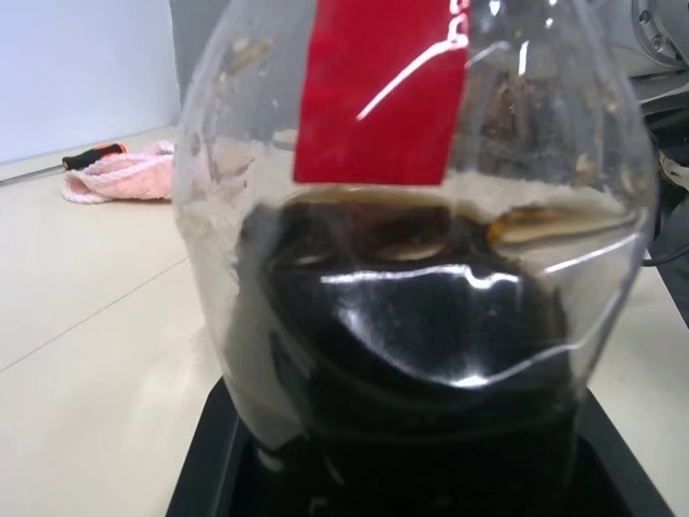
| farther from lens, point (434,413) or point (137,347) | point (137,347) |
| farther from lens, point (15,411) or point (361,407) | point (15,411) |
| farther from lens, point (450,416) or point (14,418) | point (14,418) |
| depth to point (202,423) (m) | 0.077 |
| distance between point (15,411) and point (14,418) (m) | 0.004 |
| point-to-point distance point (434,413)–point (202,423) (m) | 0.042 |
